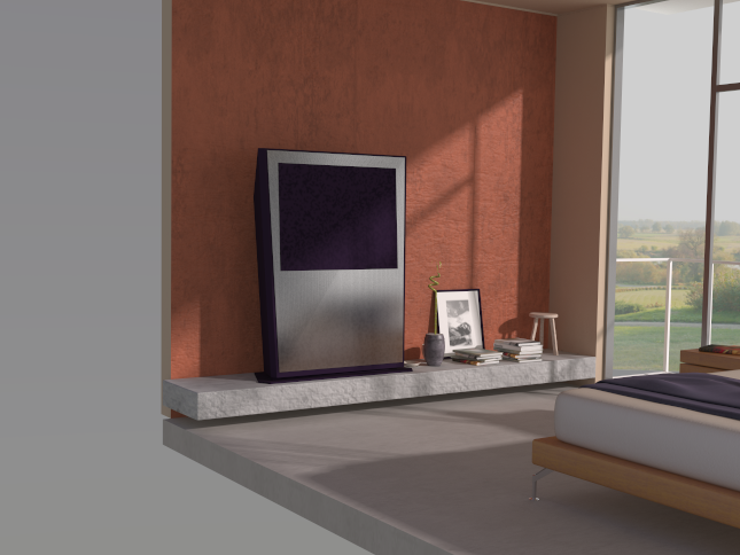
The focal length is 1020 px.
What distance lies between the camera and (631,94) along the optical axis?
24665 mm

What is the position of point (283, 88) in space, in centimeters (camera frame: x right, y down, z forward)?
(-62, -135, 733)

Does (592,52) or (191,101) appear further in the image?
(592,52)

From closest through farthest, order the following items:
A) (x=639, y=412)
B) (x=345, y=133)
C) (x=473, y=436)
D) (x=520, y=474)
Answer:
(x=639, y=412) < (x=520, y=474) < (x=473, y=436) < (x=345, y=133)

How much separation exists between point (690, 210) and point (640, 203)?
3.93 feet

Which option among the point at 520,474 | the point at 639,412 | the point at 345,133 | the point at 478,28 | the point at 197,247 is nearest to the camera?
the point at 639,412

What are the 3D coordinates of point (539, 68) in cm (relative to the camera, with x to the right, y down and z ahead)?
(145, -178, 865)

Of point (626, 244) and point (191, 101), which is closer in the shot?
point (191, 101)

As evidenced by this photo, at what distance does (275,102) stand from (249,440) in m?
2.46

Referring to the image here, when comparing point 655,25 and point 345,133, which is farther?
point 655,25

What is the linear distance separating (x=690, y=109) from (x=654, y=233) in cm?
310

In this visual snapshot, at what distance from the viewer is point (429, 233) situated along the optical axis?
8.11 metres

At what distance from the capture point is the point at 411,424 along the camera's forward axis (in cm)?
690

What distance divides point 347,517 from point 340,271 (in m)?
2.50

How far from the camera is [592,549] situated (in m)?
4.35

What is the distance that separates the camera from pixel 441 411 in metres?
7.40

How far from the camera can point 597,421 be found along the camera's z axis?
4.78 metres

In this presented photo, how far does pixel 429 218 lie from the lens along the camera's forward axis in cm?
811

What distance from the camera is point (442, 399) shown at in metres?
7.86

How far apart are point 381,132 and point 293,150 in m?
1.06

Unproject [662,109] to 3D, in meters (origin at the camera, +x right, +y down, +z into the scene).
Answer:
(7.11, -4.08, 24.61)

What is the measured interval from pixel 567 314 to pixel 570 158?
4.36ft

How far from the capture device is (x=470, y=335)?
27.3 feet
